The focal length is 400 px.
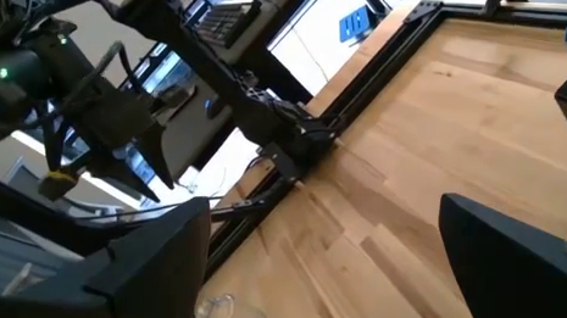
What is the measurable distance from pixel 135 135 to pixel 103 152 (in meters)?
0.039

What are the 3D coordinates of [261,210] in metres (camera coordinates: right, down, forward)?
(-0.041, 0.096, 0.755)

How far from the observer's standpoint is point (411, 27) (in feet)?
2.489

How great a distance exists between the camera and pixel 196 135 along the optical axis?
3.632 ft

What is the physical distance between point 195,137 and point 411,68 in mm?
624

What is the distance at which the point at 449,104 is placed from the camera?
595 mm

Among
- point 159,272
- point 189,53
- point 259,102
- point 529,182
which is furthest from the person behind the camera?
point 259,102

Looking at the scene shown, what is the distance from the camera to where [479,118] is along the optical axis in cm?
53.9

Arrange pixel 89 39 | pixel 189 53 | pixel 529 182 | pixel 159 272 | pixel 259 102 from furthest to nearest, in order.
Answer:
pixel 89 39, pixel 259 102, pixel 189 53, pixel 529 182, pixel 159 272

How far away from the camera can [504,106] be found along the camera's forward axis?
1.710 ft

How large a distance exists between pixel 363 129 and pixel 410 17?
263 millimetres

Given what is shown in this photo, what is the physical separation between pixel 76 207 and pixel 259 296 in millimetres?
2060

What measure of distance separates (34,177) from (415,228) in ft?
7.819

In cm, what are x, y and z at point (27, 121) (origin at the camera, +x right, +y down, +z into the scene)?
(-22.5, -3.3, 34.7)

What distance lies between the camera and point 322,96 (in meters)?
0.863

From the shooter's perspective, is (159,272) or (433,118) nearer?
(159,272)

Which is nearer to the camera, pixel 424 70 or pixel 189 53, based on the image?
pixel 189 53

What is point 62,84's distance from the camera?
377mm

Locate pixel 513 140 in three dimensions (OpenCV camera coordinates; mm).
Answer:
(285, -23, 482)

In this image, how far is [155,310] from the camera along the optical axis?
7.4 cm

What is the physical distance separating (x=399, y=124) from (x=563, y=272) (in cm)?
60.8

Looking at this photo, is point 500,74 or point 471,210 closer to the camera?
point 471,210

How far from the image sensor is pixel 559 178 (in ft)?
1.376
